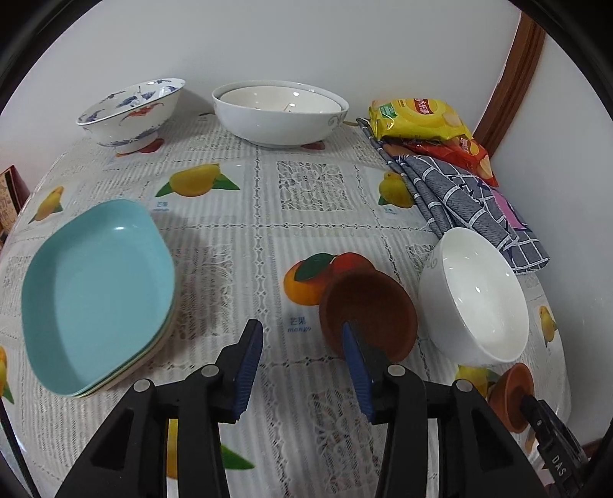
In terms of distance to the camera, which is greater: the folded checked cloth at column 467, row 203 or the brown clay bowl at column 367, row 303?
the folded checked cloth
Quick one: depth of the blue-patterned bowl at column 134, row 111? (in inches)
about 7.1 inches
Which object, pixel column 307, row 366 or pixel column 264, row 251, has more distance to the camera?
pixel column 264, row 251
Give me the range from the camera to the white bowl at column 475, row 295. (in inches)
about 7.2 inches
